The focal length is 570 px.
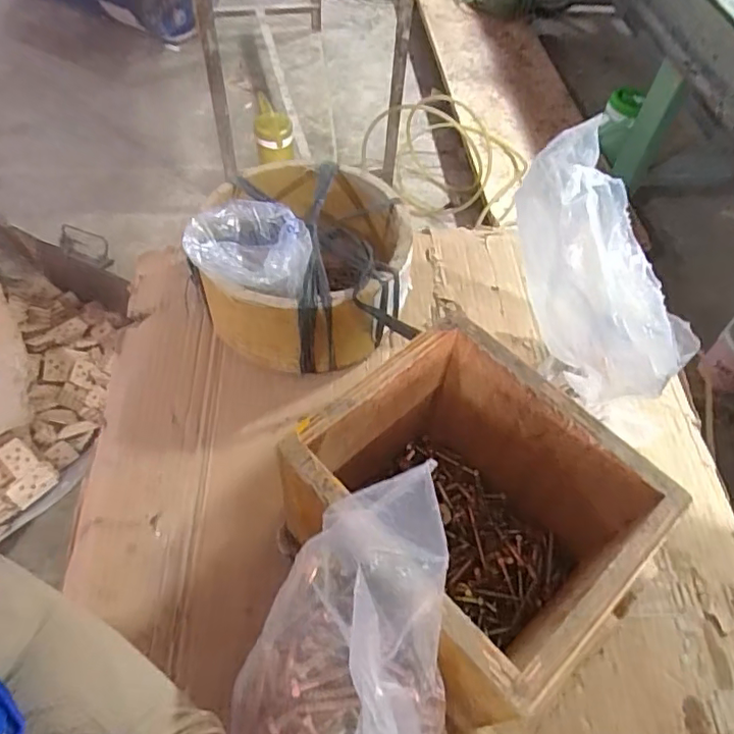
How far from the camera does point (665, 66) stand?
199.4 centimetres

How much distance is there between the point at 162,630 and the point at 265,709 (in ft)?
0.559

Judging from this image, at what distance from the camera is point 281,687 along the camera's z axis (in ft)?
1.083

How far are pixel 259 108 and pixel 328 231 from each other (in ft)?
5.523

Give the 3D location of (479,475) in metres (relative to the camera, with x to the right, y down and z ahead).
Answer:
(0.105, 0.101, 0.533)

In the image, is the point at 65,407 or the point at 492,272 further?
the point at 65,407

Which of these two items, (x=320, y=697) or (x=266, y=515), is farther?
(x=266, y=515)

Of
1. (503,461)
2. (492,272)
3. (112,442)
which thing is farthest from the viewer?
(492,272)

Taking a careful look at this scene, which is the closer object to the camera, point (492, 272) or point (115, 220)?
point (492, 272)

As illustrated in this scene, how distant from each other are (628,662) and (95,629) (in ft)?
1.361

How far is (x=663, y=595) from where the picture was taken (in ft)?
1.688

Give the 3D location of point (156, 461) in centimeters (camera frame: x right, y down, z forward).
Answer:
(-20.1, 9.0, 54.9)

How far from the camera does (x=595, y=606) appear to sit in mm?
328

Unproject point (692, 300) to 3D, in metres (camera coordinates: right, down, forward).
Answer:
(1.113, -0.228, 1.964)

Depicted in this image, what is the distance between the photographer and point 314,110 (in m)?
2.639

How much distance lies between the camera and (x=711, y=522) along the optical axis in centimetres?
55.3

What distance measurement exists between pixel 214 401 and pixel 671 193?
8.309ft

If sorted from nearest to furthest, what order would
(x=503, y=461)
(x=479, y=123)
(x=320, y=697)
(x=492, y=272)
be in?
(x=320, y=697) → (x=503, y=461) → (x=492, y=272) → (x=479, y=123)

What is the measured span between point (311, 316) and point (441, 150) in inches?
83.88

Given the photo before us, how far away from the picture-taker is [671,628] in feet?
1.623

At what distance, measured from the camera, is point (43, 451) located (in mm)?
1315

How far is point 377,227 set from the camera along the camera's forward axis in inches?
25.99

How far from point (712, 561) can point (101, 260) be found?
4.917 feet
